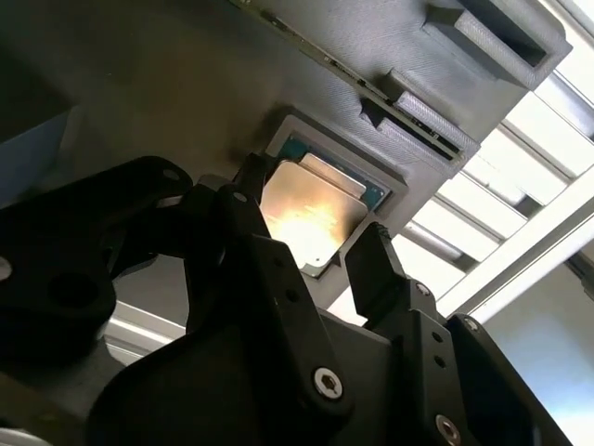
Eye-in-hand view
Q: How do the cpu near 311,209 and the point at 483,203 compare, which is closer to the camera?
A: the cpu near 311,209
Q: i need the depth for the point at 45,177
A: 6.0 inches
Q: What is the depth value of the point at 120,49?
A: 5.0 inches
Q: So how far away from us is the point at 109,339 in this picture?
A: 8.5 inches
Q: What's the as-the-crow-flies distance from the point at 324,59 to the cpu near 311,209?
A: 2.2 inches
Q: Which of the point at 495,369 and the point at 247,15 is the camera farther from?
A: the point at 247,15
